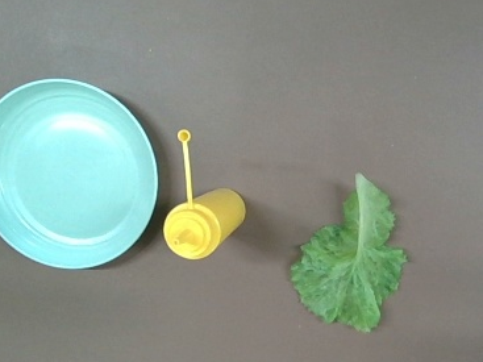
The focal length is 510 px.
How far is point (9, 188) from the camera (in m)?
0.552
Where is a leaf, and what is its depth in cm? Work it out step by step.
Position in the image: (352, 261)
Edge pixels: (316, 314), (394, 216)
Apparent size = √((394 - 316)² + (314 - 216)²) = 125 px
Real size ≈ 14.0 cm
Depth = focal length × real size / apparent size = 510 × 14.0 / 125 = 57.1 cm
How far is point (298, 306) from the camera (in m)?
0.578
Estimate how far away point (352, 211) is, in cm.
54.5
